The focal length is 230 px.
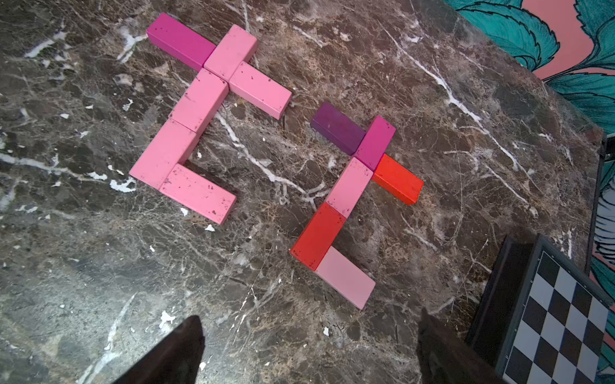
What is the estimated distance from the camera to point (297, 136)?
0.261 metres

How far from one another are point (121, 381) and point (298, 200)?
0.193 metres

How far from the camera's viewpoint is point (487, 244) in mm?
294

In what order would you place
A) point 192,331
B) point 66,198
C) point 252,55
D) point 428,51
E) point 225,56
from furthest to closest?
point 428,51 > point 252,55 > point 225,56 > point 66,198 > point 192,331

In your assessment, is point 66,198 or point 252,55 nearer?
point 66,198

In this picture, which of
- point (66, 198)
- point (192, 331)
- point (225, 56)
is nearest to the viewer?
point (192, 331)

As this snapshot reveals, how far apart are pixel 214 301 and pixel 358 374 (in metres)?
0.159

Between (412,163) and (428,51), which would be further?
(428,51)

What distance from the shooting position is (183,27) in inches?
9.38

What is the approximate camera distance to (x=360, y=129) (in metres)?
0.265

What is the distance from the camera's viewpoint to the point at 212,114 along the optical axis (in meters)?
0.237

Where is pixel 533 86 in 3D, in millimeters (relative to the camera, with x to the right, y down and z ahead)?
(373, -163, 374)

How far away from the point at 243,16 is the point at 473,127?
336 mm

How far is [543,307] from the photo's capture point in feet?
0.820

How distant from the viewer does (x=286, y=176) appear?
9.78 inches

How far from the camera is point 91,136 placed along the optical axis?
212 millimetres

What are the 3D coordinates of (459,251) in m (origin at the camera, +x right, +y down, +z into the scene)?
(0.191, 0.069, 0.282)

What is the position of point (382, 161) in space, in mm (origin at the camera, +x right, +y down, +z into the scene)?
(88, -33, 265)

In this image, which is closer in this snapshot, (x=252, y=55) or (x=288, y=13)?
(x=252, y=55)

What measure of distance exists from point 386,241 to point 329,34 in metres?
0.255

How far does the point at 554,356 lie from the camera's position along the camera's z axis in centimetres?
24.0

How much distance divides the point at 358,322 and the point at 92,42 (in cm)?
37.7

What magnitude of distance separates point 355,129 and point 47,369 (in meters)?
0.335
